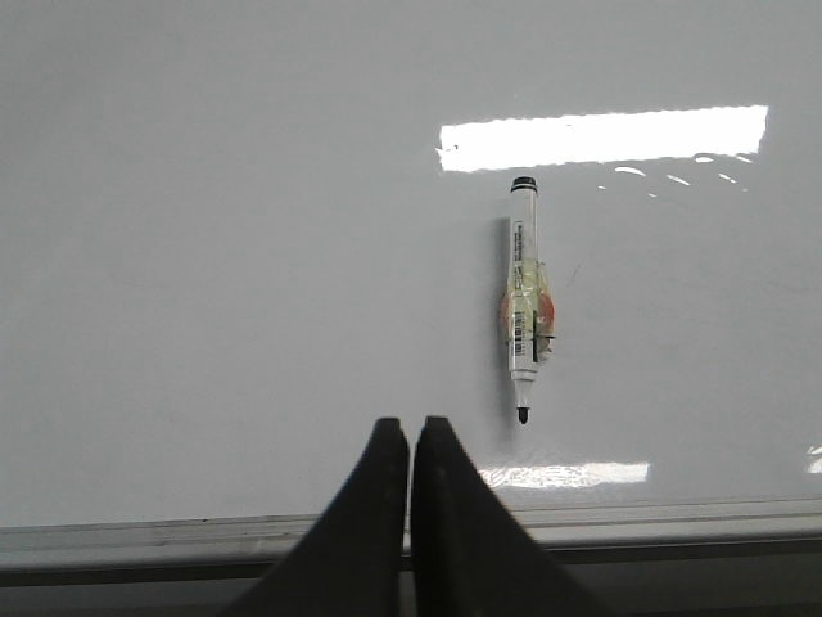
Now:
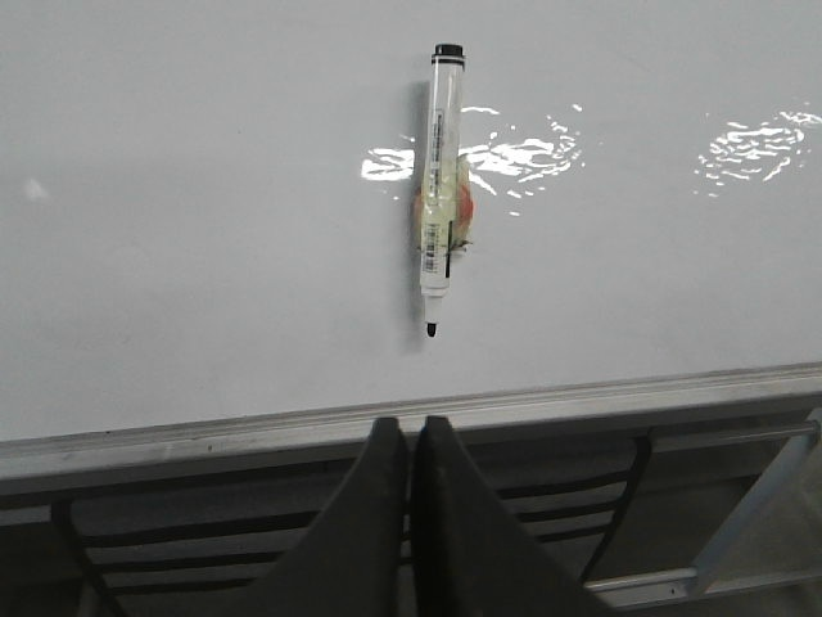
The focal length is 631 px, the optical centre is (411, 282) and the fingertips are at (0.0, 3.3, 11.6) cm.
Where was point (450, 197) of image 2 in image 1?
[532, 289]
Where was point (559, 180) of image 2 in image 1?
[630, 297]
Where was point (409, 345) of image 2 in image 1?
[500, 444]
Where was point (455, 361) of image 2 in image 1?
[548, 464]
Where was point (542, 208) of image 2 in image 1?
[617, 320]
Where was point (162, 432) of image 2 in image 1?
[256, 524]
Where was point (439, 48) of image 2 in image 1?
[516, 181]
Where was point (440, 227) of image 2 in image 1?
[525, 314]
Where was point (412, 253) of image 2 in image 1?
[501, 354]
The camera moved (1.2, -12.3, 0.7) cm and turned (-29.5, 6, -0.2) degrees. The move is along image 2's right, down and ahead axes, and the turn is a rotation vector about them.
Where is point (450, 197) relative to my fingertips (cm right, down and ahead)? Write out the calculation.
In image 1: (532, 289)
Lens distortion: small
With the camera's turn undone = (532, 289) rotated by (29.5, -6, 0.2) degrees = (476, -63)
Disparity in y = -63 − 197 = -260 px
Pixels from centre = -63 − 282 = -345 px
Depth = (focal length × move down − pixels from centre × move ahead) / disparity = (631 × (-12.3) − (-345) × 0.7) / (-260) = (-7761.3 − (-241.5)) / (-260) = -7519.8 / (-260) = 28.9 cm
Right of the camera = (x − centre x) × depth / focal length = (450 − 411) × 28.9 / 631 = 1.8 cm
Down from the camera = (y − centre y) × depth / focal length = (197 − 282) × 28.9 / 631 = -3.9 cm
From the fingertips = (right, down, depth) − fingertips = (1.8, -3.9, 28.9) − (0.0, 3.3, 11.6) = (1.8, -7.2, 17.3) cm
Between the fingers? no
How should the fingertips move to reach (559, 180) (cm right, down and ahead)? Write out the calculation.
In image 1: (630, 297)
Lens distortion: small
With the camera's turn undone = (630, 297) rotated by (29.5, -6, 0.2) degrees = (581, -49)
Disparity in y = -49 − 180 = -229 px
Pixels from centre = -49 − 282 = -331 px
Depth = (focal length × move down − pixels from centre × move ahead) / disparity = (631 × (-12.3) − (-331) × 0.7) / (-229) = (-7761.3 − (-231.7)) / (-229) = -7529.6 / (-229) = 32.9 cm
Right of the camera = (x − centre x) × depth / focal length = (559 − 411) × 32.9 / 631 = 7.7 cm
Down from the camera = (y − centre y) × depth / focal length = (180 − 282) × 32.9 / 631 = -5.3 cm
From the fingertips = (right, down, depth) − fingertips = (7.7, -5.3, 32.9) − (0.0, 3.3, 11.6) = (7.7, -8.6, 21.3) cm
Between the fingers? no
